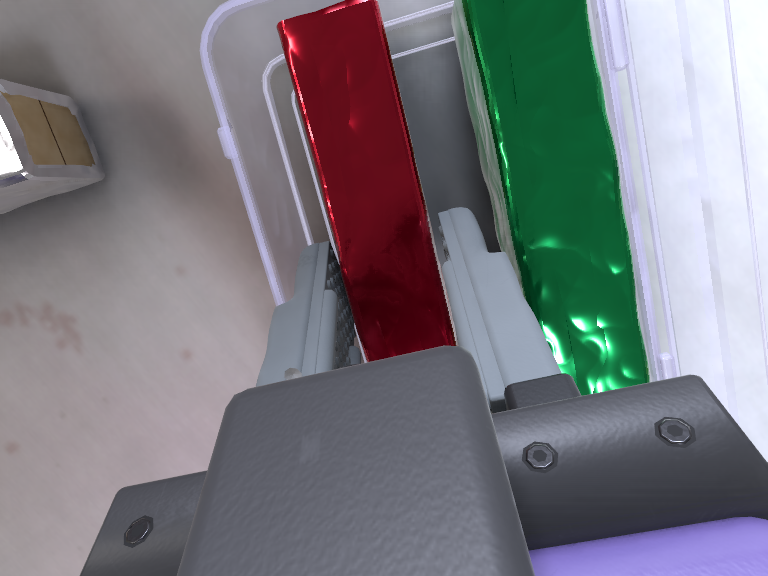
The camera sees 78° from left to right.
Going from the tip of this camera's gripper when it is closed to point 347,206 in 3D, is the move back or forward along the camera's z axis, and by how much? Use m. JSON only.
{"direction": "back", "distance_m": 0.021}

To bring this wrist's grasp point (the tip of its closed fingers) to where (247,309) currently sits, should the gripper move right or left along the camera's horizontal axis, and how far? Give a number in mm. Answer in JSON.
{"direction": "left", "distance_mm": 57}

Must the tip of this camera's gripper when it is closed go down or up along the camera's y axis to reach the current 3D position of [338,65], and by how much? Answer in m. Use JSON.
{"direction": "up", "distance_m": 0.052}

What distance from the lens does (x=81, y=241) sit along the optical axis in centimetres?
18.8

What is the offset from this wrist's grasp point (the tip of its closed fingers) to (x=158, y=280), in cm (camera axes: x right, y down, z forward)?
(-9.3, 0.6, 3.1)

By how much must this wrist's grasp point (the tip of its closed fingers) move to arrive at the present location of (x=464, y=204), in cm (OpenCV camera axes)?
(2.6, -2.2, 1.6)

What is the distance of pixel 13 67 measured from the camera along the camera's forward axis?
17.6 centimetres

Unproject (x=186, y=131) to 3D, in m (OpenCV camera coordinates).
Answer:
(-0.073, -0.058, 0.176)

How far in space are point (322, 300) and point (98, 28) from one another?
5.40 inches

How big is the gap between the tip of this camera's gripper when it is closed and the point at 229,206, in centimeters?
7.0

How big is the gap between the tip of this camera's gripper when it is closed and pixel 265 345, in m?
0.069

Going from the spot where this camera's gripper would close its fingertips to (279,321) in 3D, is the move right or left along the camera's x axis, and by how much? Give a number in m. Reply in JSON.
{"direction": "left", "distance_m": 0.030}

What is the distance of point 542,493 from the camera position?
0.201 feet

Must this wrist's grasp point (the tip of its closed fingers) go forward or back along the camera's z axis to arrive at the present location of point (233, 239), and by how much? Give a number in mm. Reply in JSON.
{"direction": "forward", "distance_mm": 25}

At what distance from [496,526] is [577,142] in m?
0.116

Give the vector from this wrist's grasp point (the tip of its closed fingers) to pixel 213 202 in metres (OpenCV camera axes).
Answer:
(-0.068, -0.024, 0.023)

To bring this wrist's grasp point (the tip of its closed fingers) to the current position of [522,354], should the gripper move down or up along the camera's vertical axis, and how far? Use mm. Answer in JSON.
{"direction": "down", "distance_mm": 22}

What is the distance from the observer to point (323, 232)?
0.180m

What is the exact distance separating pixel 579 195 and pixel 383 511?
11.4 centimetres

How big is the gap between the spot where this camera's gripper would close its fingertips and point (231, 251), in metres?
0.068
